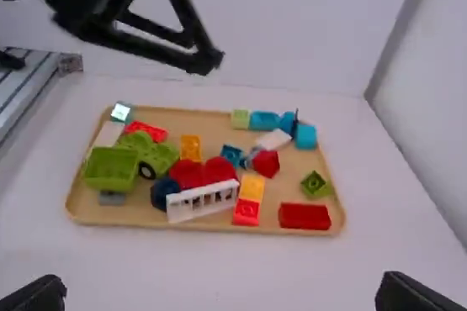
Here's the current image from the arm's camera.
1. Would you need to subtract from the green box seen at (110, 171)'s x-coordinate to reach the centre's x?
No.
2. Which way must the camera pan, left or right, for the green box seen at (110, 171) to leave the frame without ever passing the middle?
Right.
